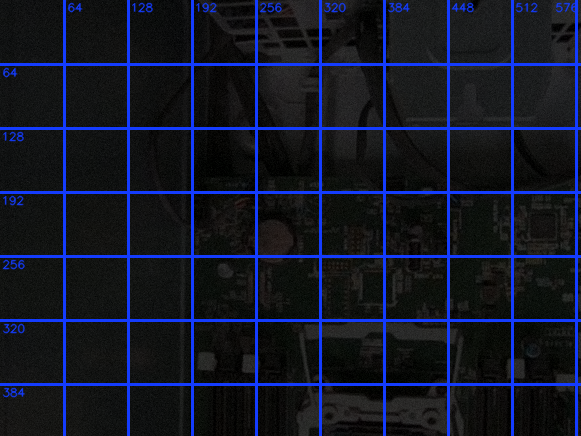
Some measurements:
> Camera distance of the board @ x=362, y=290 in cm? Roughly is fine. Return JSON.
{"estimate_cm": 24}
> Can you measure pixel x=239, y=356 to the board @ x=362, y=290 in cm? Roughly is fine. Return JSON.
{"estimate_cm": 7}
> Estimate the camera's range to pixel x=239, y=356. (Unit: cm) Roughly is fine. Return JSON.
{"estimate_cm": 25}
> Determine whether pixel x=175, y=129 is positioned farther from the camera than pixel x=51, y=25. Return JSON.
{"estimate": true}
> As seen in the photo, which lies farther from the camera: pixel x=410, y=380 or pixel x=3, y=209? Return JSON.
{"estimate": "pixel x=410, y=380"}
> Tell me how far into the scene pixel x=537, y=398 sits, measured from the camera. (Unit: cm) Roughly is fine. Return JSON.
{"estimate_cm": 22}
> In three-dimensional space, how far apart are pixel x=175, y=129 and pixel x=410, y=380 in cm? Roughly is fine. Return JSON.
{"estimate_cm": 15}
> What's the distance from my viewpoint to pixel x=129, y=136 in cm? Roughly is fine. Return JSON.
{"estimate_cm": 20}
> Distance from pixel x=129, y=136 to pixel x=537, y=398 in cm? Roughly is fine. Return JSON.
{"estimate_cm": 20}
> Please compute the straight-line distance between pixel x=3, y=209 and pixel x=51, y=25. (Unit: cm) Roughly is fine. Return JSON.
{"estimate_cm": 6}
